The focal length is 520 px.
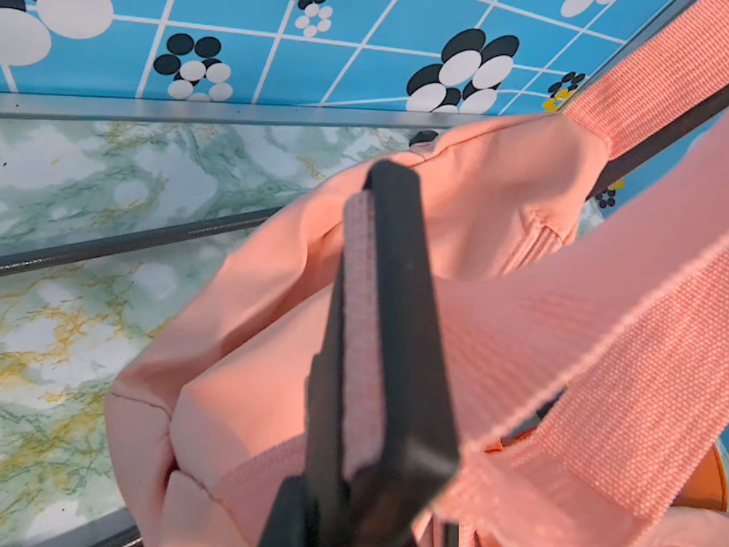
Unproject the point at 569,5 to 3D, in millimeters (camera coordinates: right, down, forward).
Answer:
(238, -298, 602)

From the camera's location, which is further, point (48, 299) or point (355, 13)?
point (355, 13)

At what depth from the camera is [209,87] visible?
0.50 metres

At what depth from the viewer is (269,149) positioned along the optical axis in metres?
0.51

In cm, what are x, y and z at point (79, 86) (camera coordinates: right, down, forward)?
(-26.3, -16.2, 44.4)

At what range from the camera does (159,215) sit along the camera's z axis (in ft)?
1.41

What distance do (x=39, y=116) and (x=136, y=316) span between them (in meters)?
0.19

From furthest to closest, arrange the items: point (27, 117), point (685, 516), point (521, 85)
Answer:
point (521, 85)
point (685, 516)
point (27, 117)

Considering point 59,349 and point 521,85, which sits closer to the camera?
point 59,349

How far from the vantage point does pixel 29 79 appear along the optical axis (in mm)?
418

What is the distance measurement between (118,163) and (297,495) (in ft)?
1.36

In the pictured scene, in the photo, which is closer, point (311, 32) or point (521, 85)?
point (311, 32)

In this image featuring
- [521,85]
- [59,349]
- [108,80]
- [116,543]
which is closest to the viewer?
[116,543]

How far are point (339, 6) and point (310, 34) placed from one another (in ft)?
0.13

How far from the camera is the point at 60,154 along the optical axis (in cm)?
40.5

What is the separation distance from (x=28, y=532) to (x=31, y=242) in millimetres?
183

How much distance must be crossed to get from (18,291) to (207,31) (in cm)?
25.7

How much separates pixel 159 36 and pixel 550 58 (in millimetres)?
503

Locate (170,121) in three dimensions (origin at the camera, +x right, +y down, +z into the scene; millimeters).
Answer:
(-193, -143, 490)

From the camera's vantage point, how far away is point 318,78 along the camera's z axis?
55.2 centimetres

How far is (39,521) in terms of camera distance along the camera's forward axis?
0.32m

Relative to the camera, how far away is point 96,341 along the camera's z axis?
37.2 cm

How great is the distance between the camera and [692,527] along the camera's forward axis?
0.49 meters
